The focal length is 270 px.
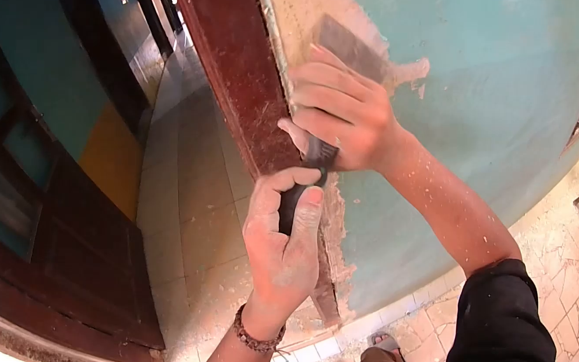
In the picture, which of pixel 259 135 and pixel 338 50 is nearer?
pixel 338 50

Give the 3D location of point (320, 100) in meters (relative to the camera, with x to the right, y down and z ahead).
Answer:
(0.024, -0.063, 0.203)

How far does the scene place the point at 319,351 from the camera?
3.735 feet

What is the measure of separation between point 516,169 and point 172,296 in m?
1.672

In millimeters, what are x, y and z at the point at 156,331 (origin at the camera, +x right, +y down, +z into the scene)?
(-683, 769, 1098)

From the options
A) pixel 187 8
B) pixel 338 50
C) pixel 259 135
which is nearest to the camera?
pixel 187 8

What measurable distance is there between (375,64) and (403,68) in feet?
0.149

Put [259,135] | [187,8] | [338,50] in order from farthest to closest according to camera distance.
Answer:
[259,135] > [338,50] > [187,8]

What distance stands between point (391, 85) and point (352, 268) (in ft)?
1.542

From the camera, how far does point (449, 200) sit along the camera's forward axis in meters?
0.250

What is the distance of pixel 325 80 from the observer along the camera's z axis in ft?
0.654

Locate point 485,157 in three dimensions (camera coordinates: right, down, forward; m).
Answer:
(0.452, -0.057, 0.497)

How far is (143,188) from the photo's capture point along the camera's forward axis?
2.000m

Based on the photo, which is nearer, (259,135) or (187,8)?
(187,8)

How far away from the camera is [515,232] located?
4.086 feet

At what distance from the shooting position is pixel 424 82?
0.290 m

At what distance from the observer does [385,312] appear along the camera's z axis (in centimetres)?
117.5

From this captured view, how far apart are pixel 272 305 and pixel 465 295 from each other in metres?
0.239

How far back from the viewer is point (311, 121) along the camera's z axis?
214 mm

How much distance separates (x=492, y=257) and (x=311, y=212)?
226mm

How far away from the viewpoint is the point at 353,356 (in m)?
1.104

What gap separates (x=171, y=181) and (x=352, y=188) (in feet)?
5.818
